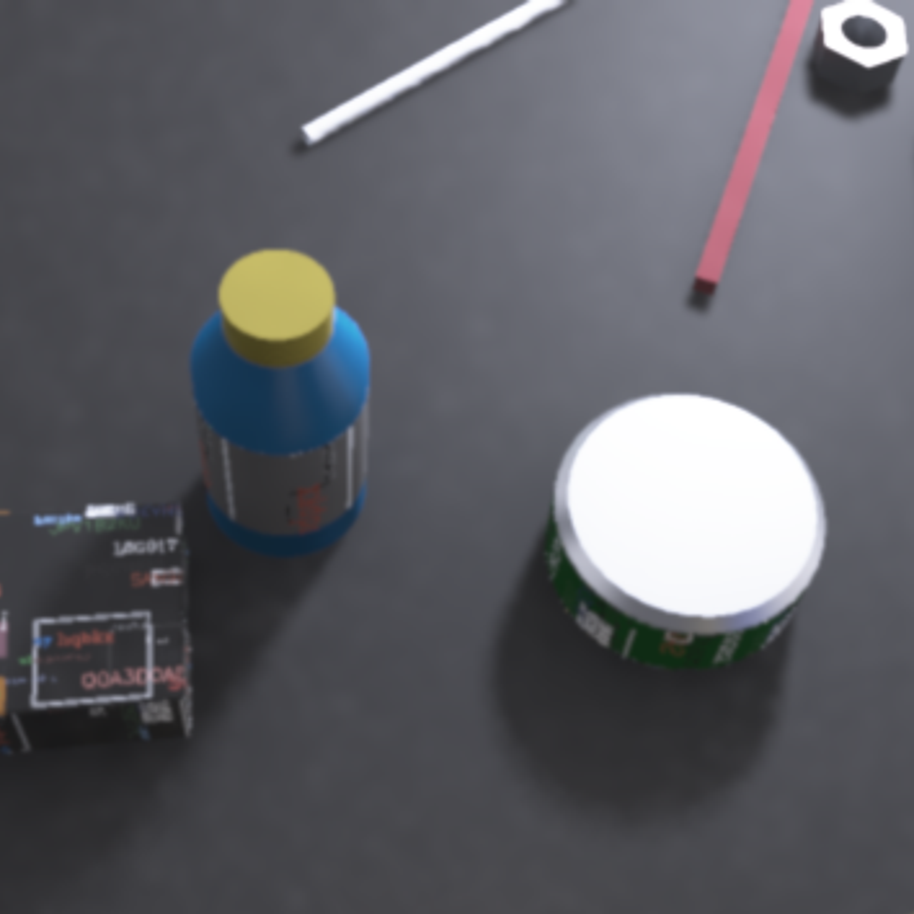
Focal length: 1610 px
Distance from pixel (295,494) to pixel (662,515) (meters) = 0.110
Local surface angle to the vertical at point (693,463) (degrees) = 90
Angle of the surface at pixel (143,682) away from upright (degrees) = 90
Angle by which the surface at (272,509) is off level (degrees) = 90
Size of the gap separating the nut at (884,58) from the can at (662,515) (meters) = 0.187
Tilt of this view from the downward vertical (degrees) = 32
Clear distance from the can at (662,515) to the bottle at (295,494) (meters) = 0.059
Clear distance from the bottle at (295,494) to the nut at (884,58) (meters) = 0.258
